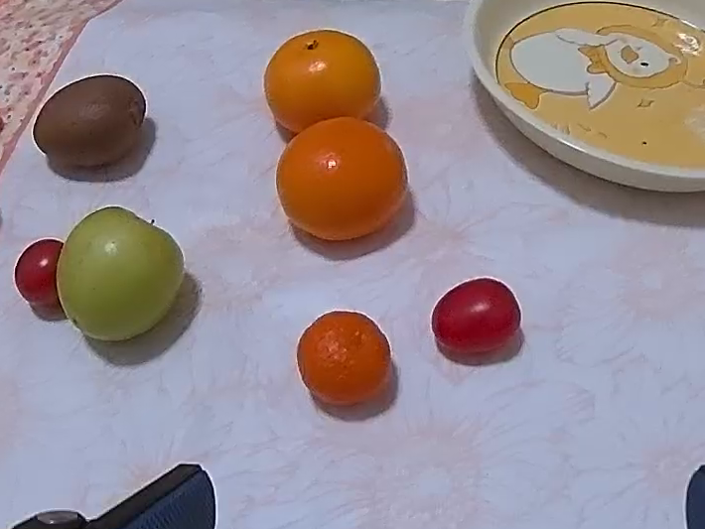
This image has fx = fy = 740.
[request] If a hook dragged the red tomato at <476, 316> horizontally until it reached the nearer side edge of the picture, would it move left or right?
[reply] Right.
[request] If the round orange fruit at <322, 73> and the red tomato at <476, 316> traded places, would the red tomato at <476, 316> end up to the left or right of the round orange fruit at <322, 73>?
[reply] Left.
